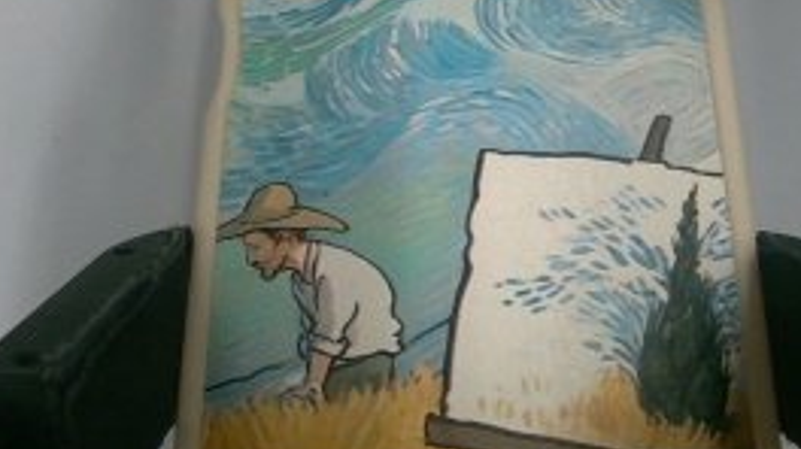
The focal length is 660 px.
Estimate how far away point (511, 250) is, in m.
0.081
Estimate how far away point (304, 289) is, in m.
0.081
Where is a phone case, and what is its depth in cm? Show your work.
Position in the image: (477, 401)
Edges: (195, 221), (750, 221)
Apparent size = 750 - 195 = 555 px
True size ≈ 7.0 cm
Distance from the camera = focal length * true size / apparent size = 660 * 7.0 / 555 = 8.3 cm
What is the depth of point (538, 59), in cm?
8.9
